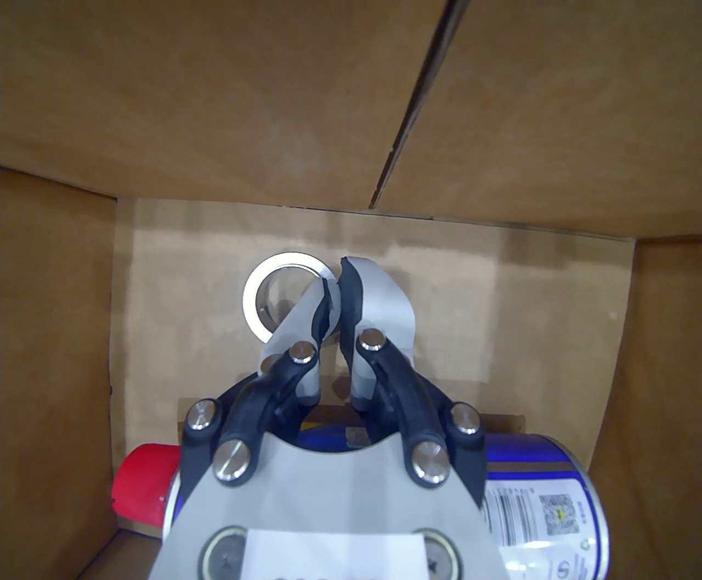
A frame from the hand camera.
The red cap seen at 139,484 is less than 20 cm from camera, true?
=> yes
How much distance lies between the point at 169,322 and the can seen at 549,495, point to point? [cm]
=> 18.7
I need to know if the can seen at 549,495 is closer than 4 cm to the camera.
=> no
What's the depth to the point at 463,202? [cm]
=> 10.2
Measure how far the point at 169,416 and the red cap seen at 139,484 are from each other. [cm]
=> 4.6
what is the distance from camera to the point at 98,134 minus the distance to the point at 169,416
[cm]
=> -8.1
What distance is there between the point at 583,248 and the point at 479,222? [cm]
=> 6.0
